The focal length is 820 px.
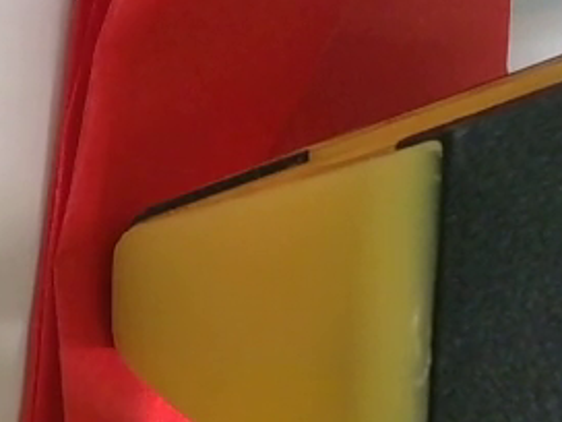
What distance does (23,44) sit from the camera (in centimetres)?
8.3

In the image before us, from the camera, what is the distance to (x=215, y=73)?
0.338 feet

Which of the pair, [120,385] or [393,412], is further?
[120,385]

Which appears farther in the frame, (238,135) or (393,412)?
(238,135)

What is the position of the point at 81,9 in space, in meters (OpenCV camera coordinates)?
(-0.022, -0.022, 0.088)

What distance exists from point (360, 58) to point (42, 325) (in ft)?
0.220

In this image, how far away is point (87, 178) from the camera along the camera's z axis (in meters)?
0.088

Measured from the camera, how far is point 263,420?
0.243 ft

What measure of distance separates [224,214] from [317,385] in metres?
0.018

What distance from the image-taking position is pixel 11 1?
0.269ft

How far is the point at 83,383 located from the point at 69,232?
0.055 ft

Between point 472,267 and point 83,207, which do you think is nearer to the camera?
point 472,267

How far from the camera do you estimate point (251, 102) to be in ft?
0.356

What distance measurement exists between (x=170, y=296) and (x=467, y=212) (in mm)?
32

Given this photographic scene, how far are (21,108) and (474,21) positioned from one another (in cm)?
9.7

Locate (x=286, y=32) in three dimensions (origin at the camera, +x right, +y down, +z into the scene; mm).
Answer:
(0, -24, 114)

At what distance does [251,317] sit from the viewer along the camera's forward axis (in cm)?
7.4

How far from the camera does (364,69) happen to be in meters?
0.129

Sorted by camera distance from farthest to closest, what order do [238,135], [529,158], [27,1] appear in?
[238,135] → [27,1] → [529,158]

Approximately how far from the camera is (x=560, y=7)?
0.616ft

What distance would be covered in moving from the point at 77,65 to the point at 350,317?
42 mm

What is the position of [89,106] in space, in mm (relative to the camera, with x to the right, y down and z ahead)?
(-21, -11, 88)

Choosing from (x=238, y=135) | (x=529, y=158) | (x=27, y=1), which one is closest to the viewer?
(x=529, y=158)
